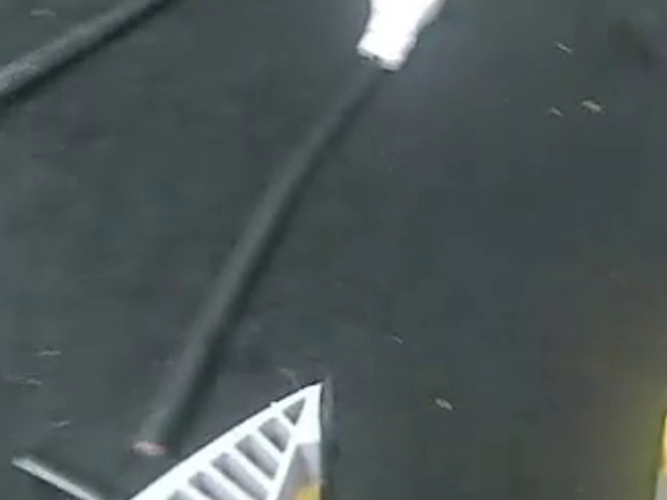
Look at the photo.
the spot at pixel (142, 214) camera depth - 229mm
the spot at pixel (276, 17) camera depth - 271mm
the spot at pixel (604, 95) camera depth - 276mm
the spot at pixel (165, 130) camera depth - 243mm
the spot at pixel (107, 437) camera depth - 199mm
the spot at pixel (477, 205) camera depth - 245mm
